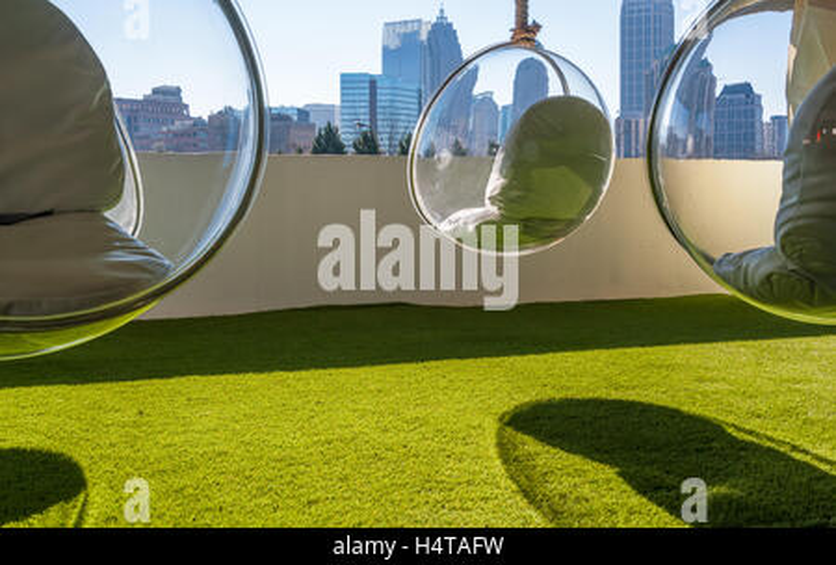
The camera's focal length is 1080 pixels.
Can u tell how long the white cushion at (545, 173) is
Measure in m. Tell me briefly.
Measured along its longest side, the white cushion at (545, 173) is about 0.8 m.
